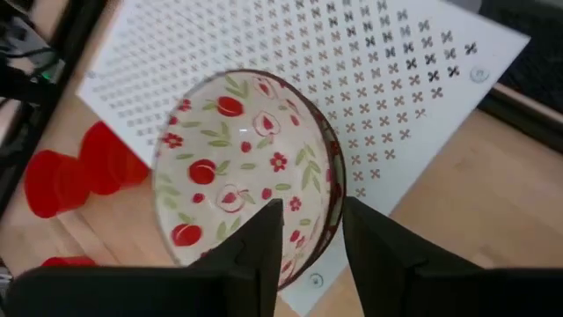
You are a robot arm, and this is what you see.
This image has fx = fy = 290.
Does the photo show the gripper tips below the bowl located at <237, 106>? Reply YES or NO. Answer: YES
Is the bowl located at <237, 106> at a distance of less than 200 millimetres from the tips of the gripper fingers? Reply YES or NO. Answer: YES
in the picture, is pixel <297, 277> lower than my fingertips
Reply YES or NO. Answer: YES
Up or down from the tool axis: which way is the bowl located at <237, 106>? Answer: up
